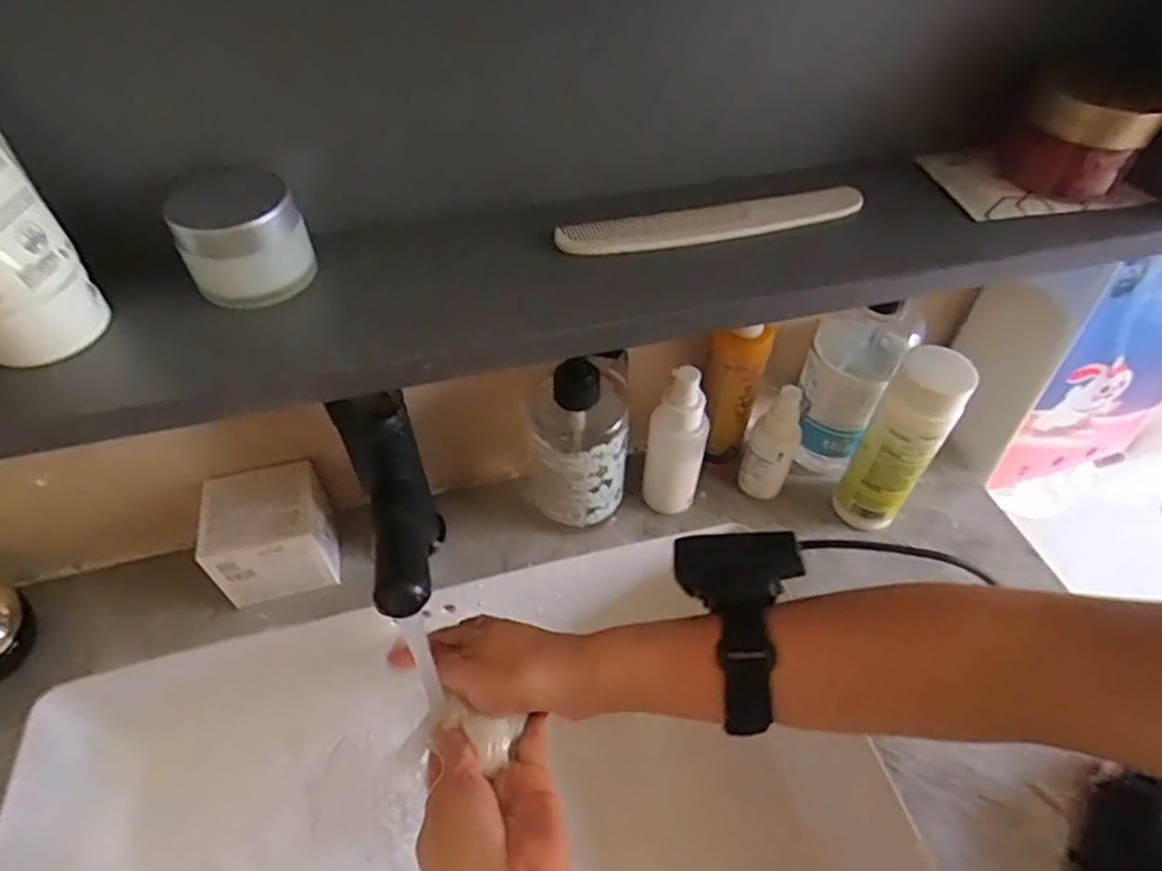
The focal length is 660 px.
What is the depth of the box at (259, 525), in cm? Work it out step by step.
Opposite edges: (195, 551), (333, 518)
Physical size ≈ 9.8 cm
Apparent size = √((333 − 195)² + (551 − 518)²) = 142 px
Distance = focal length × physical size / apparent size = 660 × 9.8 / 142 = 45.5 cm
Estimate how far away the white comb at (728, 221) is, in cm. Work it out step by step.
Opposite edges: (555, 246), (865, 202)
Physical size ≈ 15.9 cm
Apparent size = √((865 − 555)² + (246 − 202)²) = 313 px
Distance = focal length × physical size / apparent size = 660 × 15.9 / 313 = 33.5 cm
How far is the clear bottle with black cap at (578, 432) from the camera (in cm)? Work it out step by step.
Opposite edges: (580, 357), (575, 528)
Physical size ≈ 11.9 cm
Apparent size = √((580 − 575)² + (528 − 357)²) = 171 px
Distance = focal length × physical size / apparent size = 660 × 11.9 / 171 = 45.9 cm
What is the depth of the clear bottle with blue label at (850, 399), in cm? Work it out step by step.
Opposite edges: (901, 303), (801, 468)
Physical size ≈ 14.5 cm
Apparent size = √((901 − 801)² + (468 − 303)²) = 193 px
Distance = focal length × physical size / apparent size = 660 × 14.5 / 193 = 49.6 cm
